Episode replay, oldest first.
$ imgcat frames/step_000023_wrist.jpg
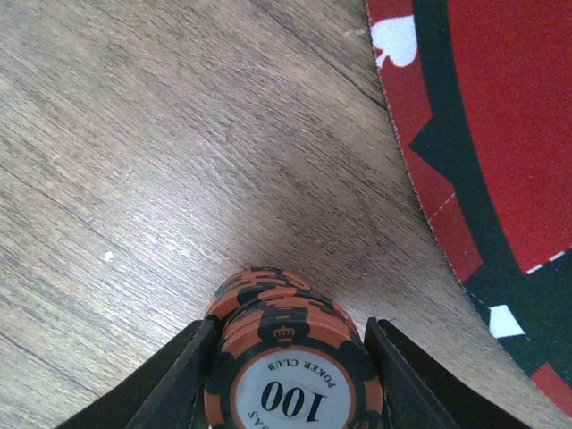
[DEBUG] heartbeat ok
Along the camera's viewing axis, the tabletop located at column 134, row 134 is 10.6 cm out.
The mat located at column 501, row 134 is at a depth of 10.1 cm.
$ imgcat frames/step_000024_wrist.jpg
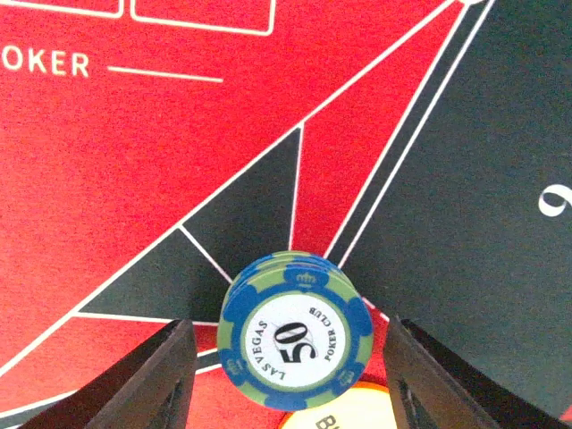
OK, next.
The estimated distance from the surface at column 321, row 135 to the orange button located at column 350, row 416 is 8.3 cm.
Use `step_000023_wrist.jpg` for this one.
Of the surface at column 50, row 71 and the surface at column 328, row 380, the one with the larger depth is the surface at column 50, row 71.
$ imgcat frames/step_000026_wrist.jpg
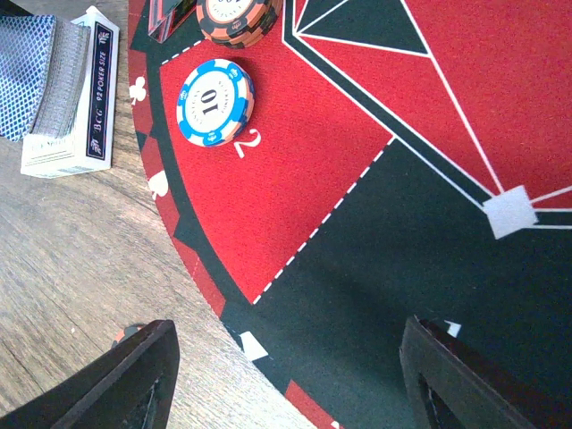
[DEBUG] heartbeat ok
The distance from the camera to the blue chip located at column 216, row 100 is 15.5 cm.
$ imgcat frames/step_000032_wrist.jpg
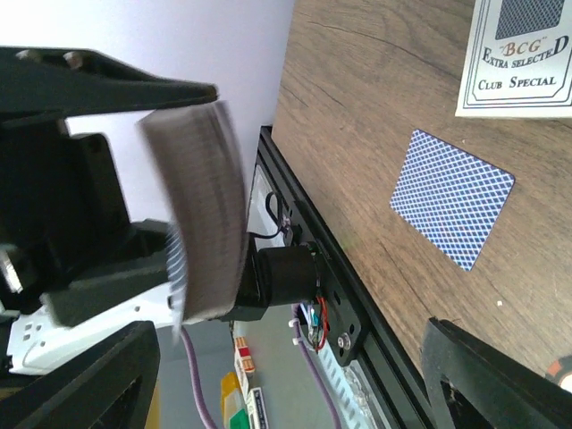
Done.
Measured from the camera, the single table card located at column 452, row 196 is 21.6 cm away.
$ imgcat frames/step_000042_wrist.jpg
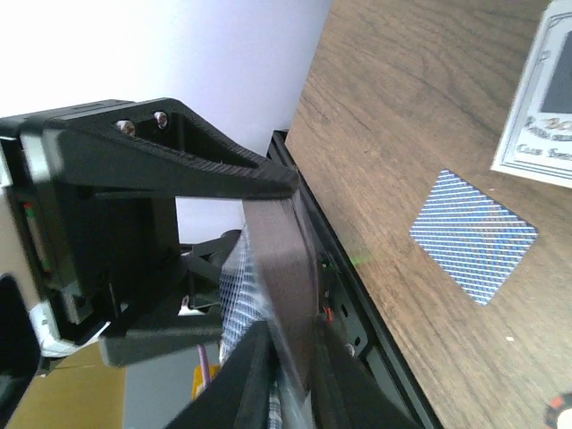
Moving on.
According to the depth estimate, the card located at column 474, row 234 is 23.9 cm from the camera.
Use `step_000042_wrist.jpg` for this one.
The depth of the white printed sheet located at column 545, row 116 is 18.3 cm.
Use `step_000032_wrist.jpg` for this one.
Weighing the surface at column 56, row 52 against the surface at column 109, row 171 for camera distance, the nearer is the surface at column 56, row 52.
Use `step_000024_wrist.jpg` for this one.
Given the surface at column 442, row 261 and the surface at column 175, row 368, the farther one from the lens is the surface at column 442, row 261.
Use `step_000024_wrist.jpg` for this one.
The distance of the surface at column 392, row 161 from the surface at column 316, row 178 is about 2.1 cm.
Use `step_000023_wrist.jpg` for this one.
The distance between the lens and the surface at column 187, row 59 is 10.2 cm.
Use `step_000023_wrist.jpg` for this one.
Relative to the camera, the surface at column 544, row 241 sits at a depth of 10.7 cm.
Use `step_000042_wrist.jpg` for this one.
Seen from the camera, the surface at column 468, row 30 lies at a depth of 25.4 cm.
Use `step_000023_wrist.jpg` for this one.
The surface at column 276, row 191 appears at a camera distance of 10.9 cm.
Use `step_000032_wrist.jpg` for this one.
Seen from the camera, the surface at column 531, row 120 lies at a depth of 16.9 cm.
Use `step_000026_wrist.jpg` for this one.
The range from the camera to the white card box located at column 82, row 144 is 19.2 cm.
